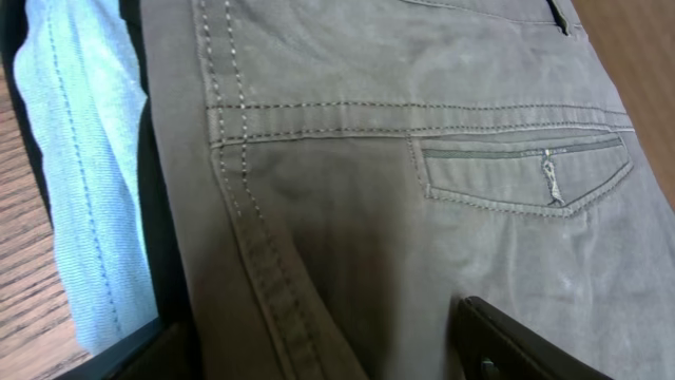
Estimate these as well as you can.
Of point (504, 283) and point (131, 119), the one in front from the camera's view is point (131, 119).
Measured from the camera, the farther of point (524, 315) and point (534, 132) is point (534, 132).
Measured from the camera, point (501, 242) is 0.129 m away.
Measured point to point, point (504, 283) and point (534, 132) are 0.068 m apart.
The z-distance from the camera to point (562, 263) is 0.137 m.
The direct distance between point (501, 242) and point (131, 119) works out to 0.133 m.
